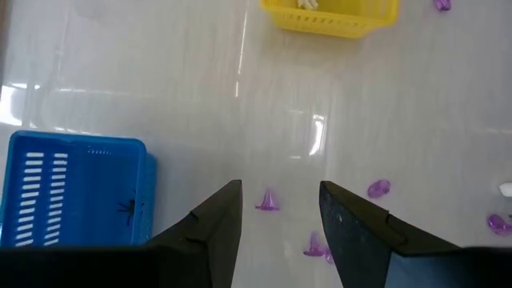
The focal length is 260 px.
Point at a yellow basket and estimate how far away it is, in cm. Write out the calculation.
Position in the image: (332, 14)
Opposite edges: (272, 19), (397, 19)
Apparent size = 397 - 272 = 125 px
True size: about 10.4 cm
Distance = focal length * true size / apparent size = 260 * 10.4 / 125 = 21.6 cm
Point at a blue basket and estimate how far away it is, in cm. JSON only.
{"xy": [76, 188], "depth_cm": 26.0}
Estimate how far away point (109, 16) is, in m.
0.272
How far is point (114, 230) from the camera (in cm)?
26.0
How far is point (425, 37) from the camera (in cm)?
26.3
